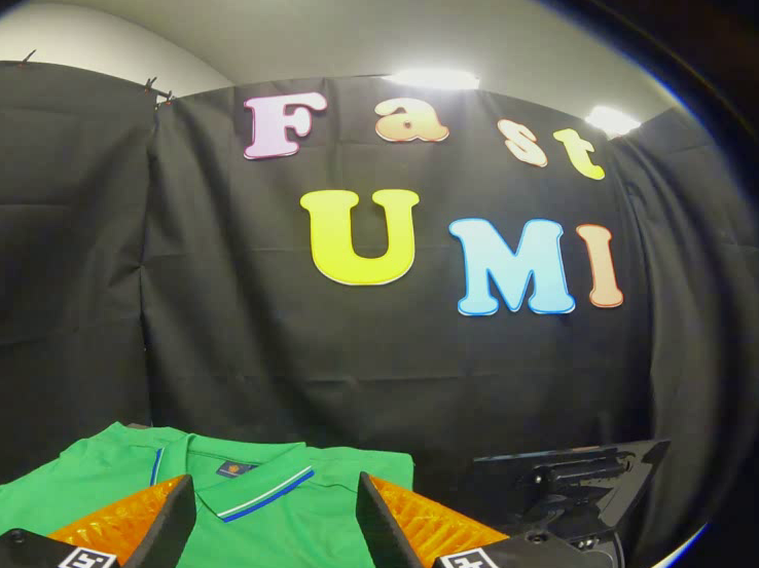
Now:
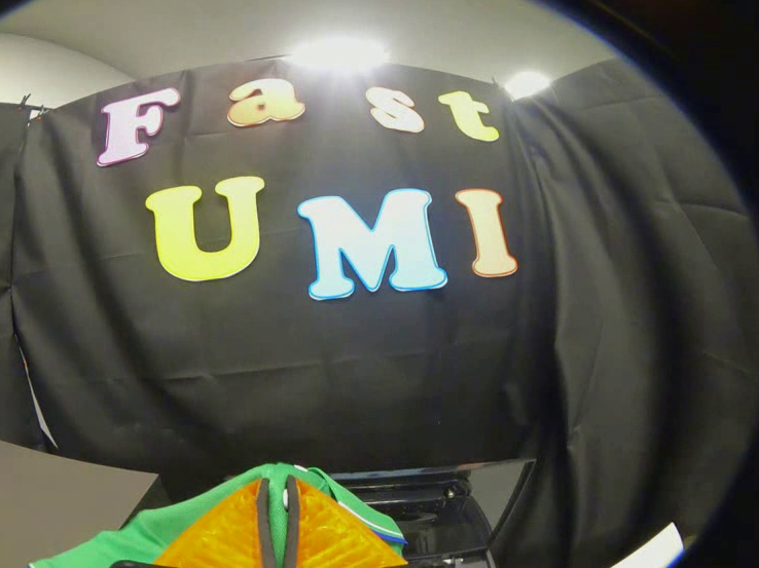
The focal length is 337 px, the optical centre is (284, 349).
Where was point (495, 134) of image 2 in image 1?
[601, 173]
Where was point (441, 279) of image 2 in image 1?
[570, 306]
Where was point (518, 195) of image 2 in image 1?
[621, 232]
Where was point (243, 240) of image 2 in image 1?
[399, 251]
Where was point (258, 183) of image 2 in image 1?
[413, 198]
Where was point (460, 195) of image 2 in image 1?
[580, 229]
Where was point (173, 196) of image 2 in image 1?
[329, 199]
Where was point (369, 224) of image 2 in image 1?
[512, 249]
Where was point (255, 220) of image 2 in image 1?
[411, 232]
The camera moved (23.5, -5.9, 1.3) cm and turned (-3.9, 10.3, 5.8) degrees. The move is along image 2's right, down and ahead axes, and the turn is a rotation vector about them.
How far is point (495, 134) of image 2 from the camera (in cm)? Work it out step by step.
In image 1: (601, 173)
Lens distortion: too large to triangulate
Estimated depth ≈ 71.7 cm
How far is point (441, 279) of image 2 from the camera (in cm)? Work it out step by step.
In image 1: (570, 306)
Lens distortion: too large to triangulate
Estimated depth ≈ 80.8 cm
